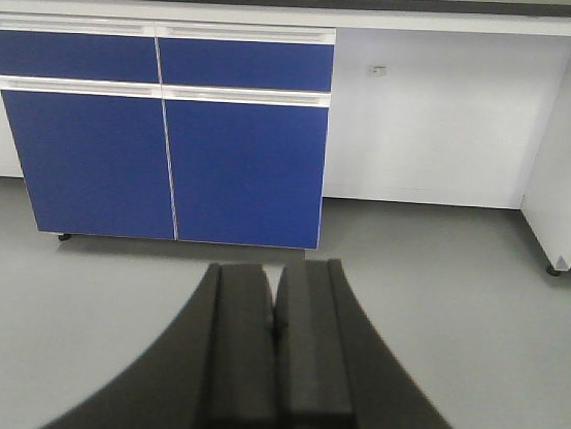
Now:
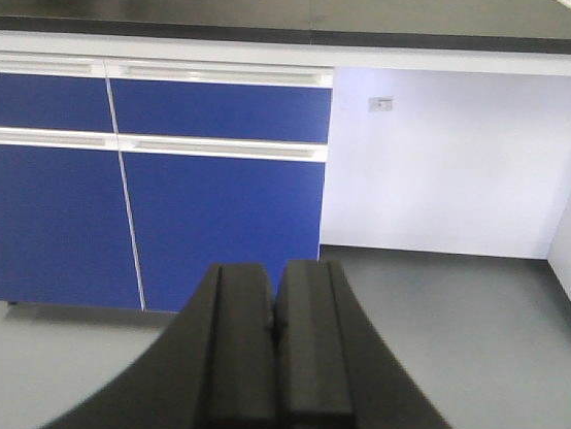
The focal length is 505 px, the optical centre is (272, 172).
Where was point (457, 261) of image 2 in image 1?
[442, 211]
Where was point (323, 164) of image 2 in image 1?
[326, 109]
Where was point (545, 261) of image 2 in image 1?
[519, 211]
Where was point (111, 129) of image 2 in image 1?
[157, 80]
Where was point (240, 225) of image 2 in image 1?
[258, 163]
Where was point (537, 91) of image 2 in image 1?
[508, 58]
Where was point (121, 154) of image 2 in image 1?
[163, 101]
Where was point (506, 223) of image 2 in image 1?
[485, 176]
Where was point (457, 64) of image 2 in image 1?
[431, 24]
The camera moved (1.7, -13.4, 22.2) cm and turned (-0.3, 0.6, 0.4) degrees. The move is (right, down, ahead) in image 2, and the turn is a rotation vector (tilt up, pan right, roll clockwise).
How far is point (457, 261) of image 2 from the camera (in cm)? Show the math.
In image 1: (442, 211)
Lens distortion: small
Corrected for the turn = (442, 211) rotated by (0.3, -0.6, -0.4) degrees = (436, 207)
Shift in y = 207 − 261 = -54 px
Pixels from centre = 207 − 172 = 35 px
Depth = (focal length × move down − pixels from centre × move ahead) ÷ shift = (505 × (-13.4) − 35 × 22.2) ÷ (-54) = (-6767 − 777) ÷ (-54) = -7544 ÷ (-54) = 139.7 cm
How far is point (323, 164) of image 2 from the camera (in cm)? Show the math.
In image 1: (326, 109)
Lens distortion: small
Corrected for the turn = (326, 109) rotated by (0.3, -0.6, -0.4) degrees = (320, 106)
Shift in y = 106 − 164 = -58 px
Pixels from centre = 106 − 172 = -66 px
Depth = (focal length × move down − pixels from centre × move ahead) ÷ shift = (505 × (-13.4) − (-66) × 22.2) ÷ (-58) = (-6767 − (-1465.2)) ÷ (-58) = -5301.8 ÷ (-58) = 91.4 cm
